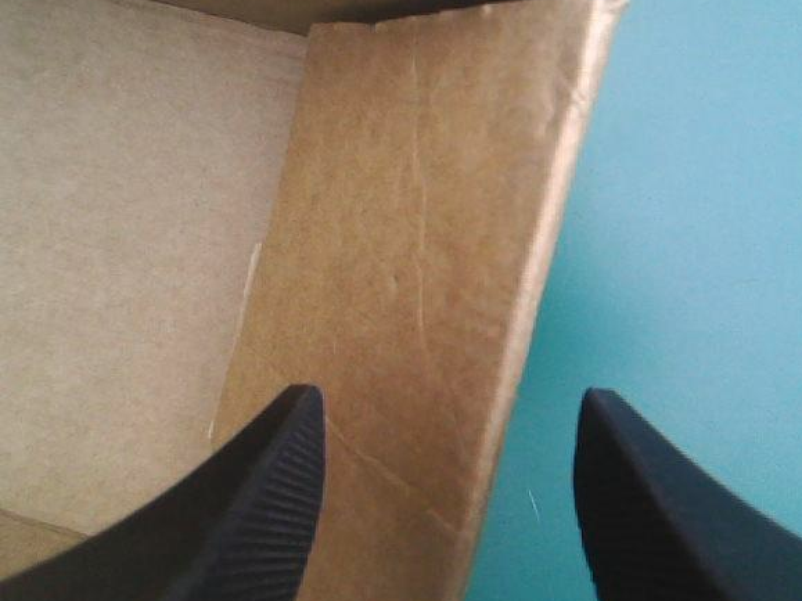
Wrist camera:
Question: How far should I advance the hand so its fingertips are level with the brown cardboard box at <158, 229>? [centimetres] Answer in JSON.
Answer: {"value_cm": 10.3}

